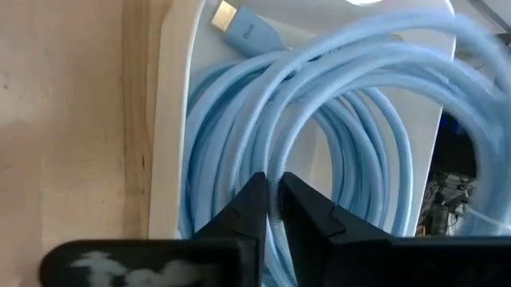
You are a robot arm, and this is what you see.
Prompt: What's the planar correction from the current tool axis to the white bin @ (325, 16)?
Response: right by 37 millimetres / up by 74 millimetres

